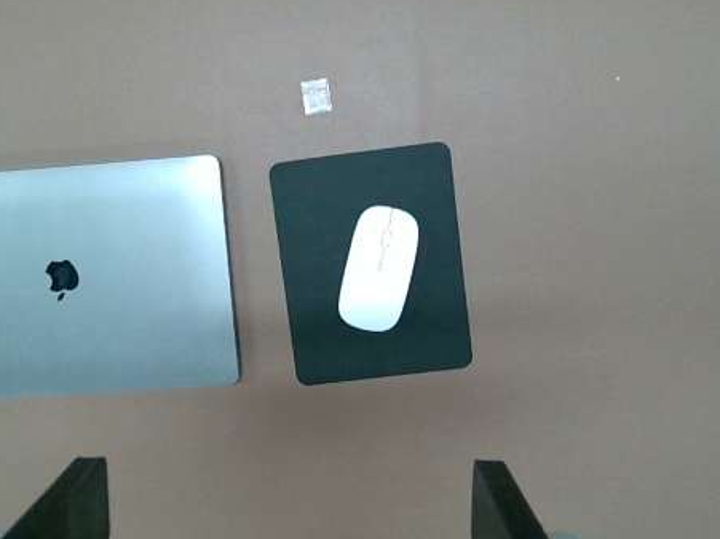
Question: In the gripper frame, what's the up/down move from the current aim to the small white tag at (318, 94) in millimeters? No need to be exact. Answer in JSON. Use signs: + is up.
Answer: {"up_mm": 159}

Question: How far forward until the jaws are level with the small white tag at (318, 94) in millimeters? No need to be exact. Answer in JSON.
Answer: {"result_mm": 407}

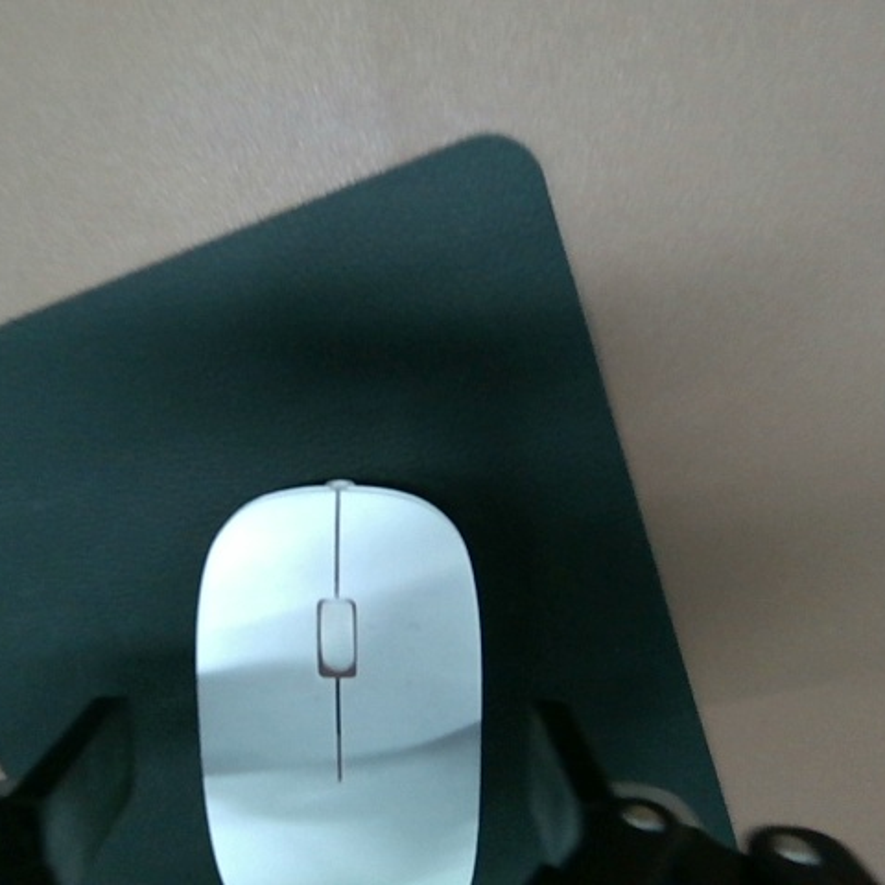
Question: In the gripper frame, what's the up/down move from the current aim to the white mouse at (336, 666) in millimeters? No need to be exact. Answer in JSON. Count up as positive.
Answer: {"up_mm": 20}

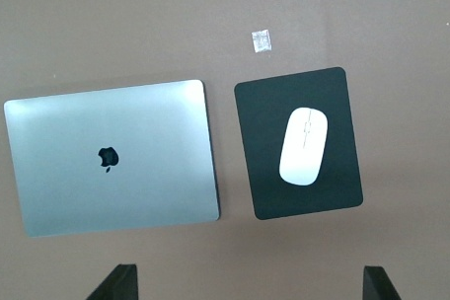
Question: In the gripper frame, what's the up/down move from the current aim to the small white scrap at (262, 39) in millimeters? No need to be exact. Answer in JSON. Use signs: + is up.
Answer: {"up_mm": 159}

